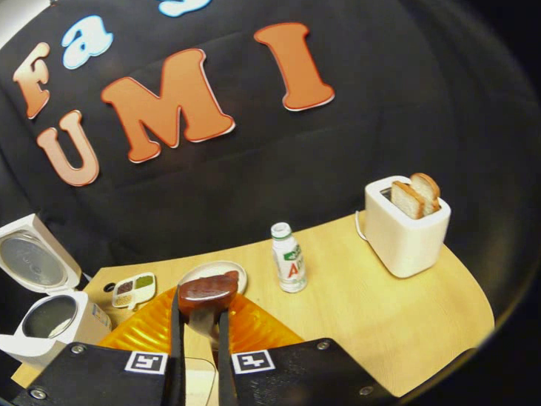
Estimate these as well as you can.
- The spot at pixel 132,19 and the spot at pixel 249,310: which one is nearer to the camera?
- The spot at pixel 249,310.
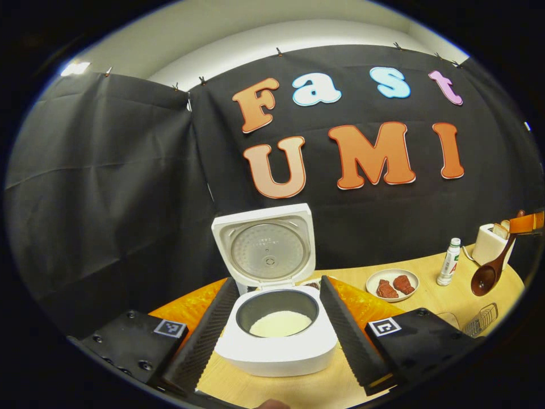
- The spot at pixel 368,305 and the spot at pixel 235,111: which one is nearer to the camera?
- The spot at pixel 368,305.
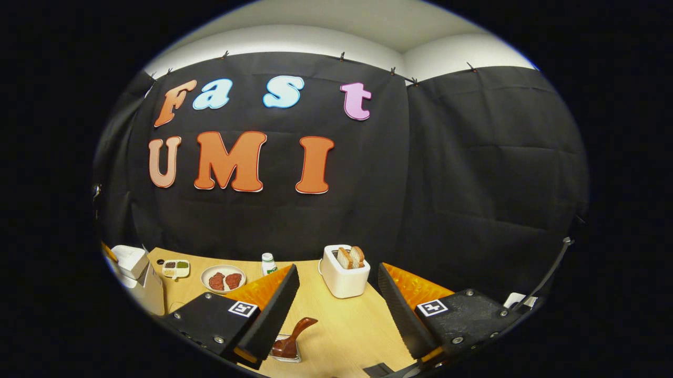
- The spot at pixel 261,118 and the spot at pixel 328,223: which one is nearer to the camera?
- The spot at pixel 261,118.
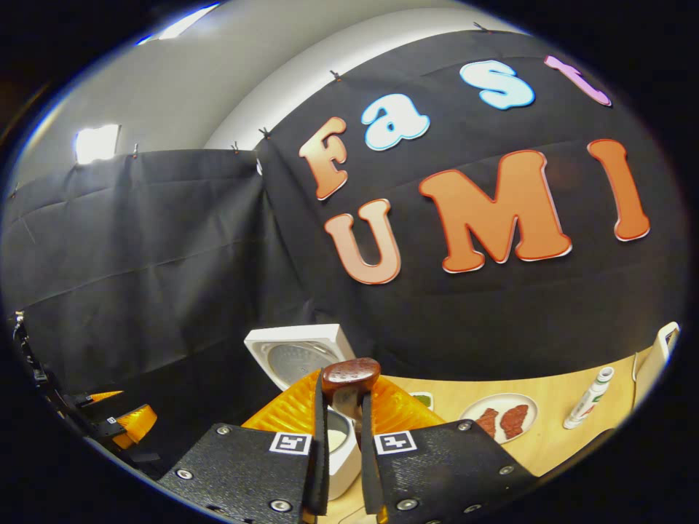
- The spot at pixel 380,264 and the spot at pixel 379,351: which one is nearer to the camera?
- The spot at pixel 380,264.
